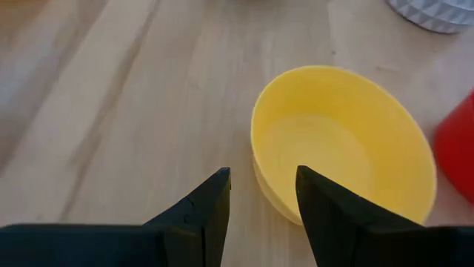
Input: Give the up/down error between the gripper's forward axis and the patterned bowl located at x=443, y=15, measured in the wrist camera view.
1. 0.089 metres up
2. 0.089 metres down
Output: 1
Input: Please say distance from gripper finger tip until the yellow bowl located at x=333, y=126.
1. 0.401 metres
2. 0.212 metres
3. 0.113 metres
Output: 3
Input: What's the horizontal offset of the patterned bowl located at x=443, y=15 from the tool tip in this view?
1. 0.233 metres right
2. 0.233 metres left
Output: 1
